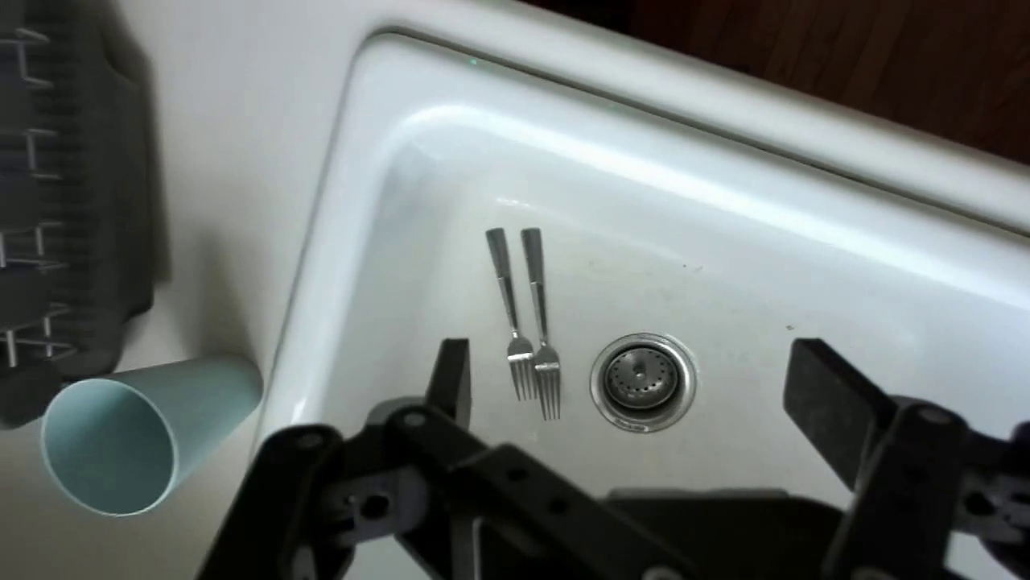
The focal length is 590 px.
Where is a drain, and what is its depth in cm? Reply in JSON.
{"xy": [641, 375], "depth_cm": 66.0}
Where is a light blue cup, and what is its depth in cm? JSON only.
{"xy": [205, 394], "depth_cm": 41.0}
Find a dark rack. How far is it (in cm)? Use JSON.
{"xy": [88, 200], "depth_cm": 43.9}
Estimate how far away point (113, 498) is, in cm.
37.9
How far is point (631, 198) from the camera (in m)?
0.593
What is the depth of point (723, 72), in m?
0.416
